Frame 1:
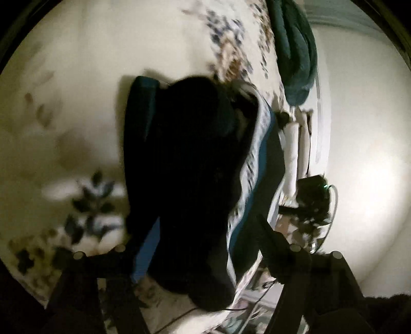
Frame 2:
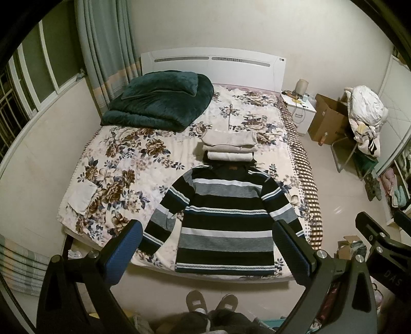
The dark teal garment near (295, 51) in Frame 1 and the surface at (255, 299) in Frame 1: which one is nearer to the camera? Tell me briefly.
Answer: Pretty sure it's the dark teal garment near (295, 51) in Frame 1.
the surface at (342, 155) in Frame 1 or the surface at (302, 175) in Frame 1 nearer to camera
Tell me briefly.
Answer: The surface at (302, 175) in Frame 1, I think.
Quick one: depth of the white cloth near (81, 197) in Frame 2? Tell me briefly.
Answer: That's 75 cm.
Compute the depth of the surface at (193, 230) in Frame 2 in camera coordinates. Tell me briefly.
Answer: It's about 68 cm away.
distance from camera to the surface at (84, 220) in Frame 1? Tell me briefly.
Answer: It's roughly 10 cm from the lens.
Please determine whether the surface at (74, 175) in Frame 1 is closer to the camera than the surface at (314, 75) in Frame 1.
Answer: yes
